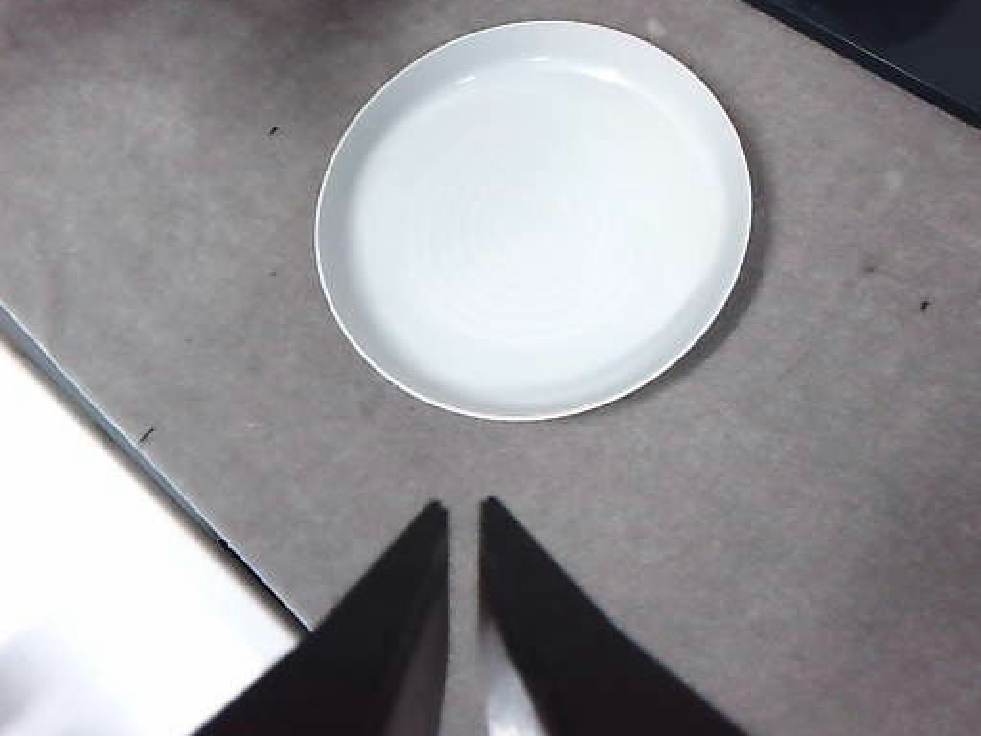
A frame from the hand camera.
Estimate the plate at 535,221's real width, not how big it looks in the image. Give it in centimetres. 18.5
What distance separates the plate at 535,221 from the camera? Give it in centimetres. 38.0
the depth at the tray at 943,27? Give it in centimetres. 36.7
